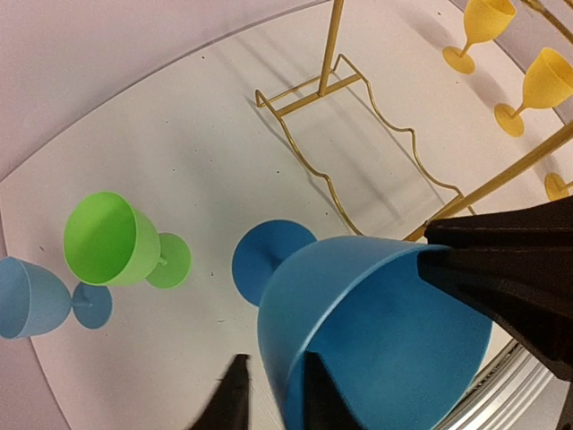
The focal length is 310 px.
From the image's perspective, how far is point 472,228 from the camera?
3.17 inches

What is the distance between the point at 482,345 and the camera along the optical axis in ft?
0.32

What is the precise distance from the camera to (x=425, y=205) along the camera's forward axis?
1.325 ft

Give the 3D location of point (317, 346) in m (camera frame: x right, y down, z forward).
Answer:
(0.020, 0.070, 0.145)

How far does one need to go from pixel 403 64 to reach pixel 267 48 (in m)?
0.25

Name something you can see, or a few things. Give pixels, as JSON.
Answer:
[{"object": "green glass", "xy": [112, 237]}, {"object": "light blue glass", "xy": [28, 295]}]

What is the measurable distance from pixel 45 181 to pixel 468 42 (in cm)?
81.3

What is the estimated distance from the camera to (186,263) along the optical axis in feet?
1.27

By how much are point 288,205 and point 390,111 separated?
0.23 m

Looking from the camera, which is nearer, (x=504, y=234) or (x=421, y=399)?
(x=504, y=234)

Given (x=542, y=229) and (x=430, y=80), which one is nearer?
(x=542, y=229)

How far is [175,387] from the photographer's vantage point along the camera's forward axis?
0.34m

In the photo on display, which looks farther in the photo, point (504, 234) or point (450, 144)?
point (450, 144)

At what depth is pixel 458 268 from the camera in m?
0.08

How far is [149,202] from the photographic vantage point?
0.41m

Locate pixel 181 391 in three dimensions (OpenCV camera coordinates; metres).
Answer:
(-0.127, 0.237, 0.338)

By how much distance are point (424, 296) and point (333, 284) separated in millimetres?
71

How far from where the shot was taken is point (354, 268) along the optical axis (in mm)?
84
